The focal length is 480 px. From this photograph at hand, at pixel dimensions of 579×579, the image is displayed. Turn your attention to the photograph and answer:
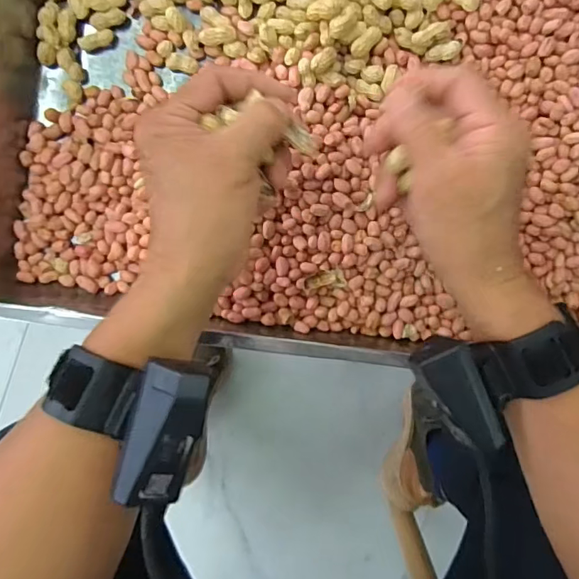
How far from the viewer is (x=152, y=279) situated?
0.268m

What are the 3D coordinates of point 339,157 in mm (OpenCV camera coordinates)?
(42, -109, 377)

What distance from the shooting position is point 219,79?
270 millimetres

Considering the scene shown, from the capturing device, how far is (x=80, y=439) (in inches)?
10.52

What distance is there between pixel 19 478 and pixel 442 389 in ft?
0.743

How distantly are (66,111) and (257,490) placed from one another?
0.740 meters

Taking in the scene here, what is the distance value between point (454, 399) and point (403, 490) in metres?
0.528

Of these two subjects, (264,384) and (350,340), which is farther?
(264,384)

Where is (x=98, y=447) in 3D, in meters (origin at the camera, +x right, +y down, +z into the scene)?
(-0.098, 0.081, 0.271)

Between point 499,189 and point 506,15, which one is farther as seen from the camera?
point 506,15

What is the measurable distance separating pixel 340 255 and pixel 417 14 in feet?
0.679

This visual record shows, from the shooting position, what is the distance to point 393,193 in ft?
0.944

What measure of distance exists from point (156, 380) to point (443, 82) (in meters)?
0.225

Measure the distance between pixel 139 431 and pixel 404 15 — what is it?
0.358 m

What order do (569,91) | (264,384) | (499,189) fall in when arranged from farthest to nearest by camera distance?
(264,384), (569,91), (499,189)

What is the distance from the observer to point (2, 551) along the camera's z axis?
0.256 meters

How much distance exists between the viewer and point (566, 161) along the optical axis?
0.346 m

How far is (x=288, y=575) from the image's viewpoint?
3.042 ft

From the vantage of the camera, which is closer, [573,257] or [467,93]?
[467,93]

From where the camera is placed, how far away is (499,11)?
0.348 m

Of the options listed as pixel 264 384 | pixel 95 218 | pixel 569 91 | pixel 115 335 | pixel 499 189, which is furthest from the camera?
pixel 264 384

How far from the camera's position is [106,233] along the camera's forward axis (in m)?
0.414

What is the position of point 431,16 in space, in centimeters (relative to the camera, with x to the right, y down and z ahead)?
(11.8, -22.7, 36.4)
